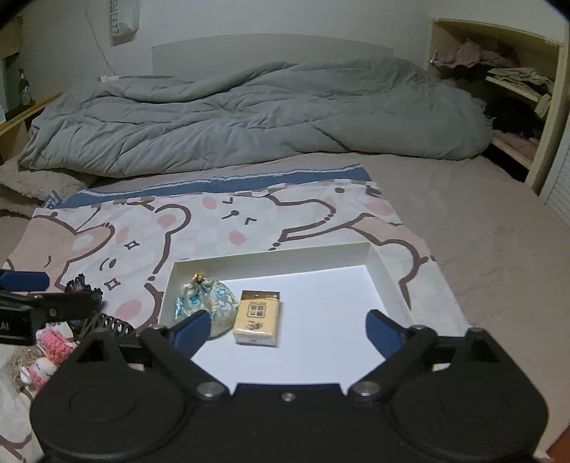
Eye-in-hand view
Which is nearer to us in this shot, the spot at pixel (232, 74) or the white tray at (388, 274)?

That's the white tray at (388, 274).

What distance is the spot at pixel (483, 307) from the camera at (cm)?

The depth is 38.2 cm.

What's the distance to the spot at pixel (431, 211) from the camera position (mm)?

Roughly 592 mm.

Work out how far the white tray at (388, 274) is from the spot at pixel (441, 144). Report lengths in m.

roughly 0.728 m

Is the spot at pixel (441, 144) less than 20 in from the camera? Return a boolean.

false

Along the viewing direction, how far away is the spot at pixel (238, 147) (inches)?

It's about 29.1 in away.

